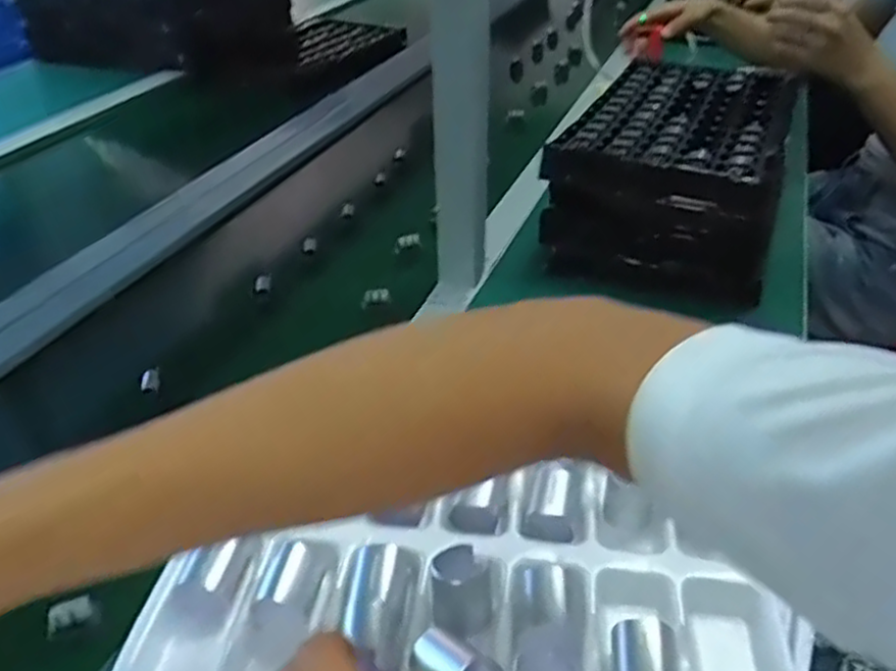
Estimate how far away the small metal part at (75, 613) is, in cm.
44.1
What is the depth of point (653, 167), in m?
0.80
